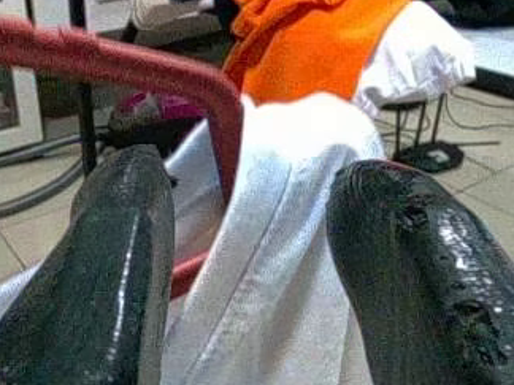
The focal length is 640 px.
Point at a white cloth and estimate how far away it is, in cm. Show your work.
Pixel: (422, 56)
Edge pixels: (380, 44), (438, 96)
Size in the image = √((438 - 380)² + (96 - 44)²) = 78 px
Actual size ≈ 7.3 cm
Depth = focal length · actual size / size in the image = 640 · 7.3 / 78 = 59.9 cm
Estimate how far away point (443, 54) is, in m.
0.58
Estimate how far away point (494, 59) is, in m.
0.58
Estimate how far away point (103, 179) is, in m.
0.09
